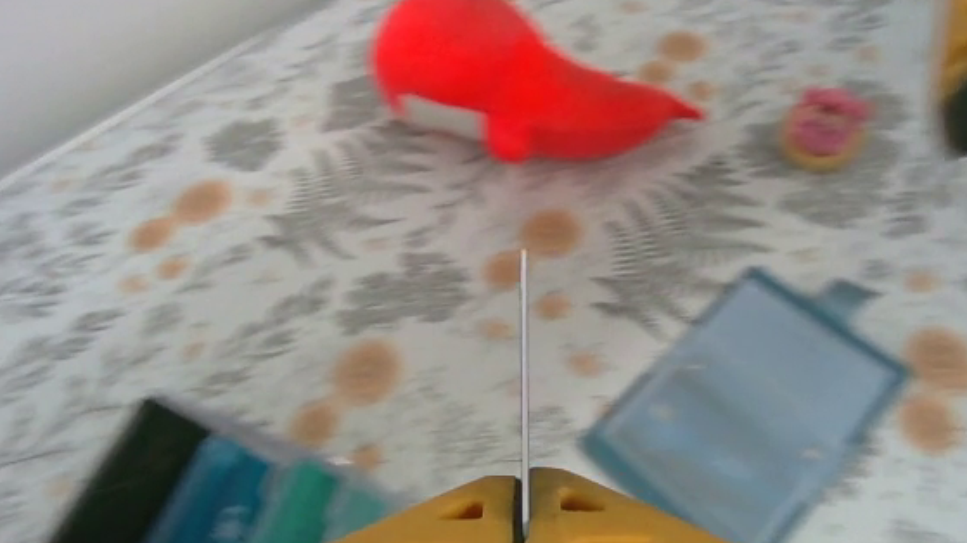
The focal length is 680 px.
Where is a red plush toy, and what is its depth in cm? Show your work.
Pixel: (464, 64)
Endpoints: (386, 21), (617, 153)
Apparent span = sqrt((617 - 386)**2 + (153 - 21)**2) = 266 px
True span ~ 17.8 cm
Depth = focal length * true span / apparent span = 680 * 17.8 / 266 = 45.5 cm
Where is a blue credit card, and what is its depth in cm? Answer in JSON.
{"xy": [201, 531], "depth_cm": 30.2}
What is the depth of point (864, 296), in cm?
40.6
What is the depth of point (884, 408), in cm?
36.4
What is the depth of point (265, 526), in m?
0.31
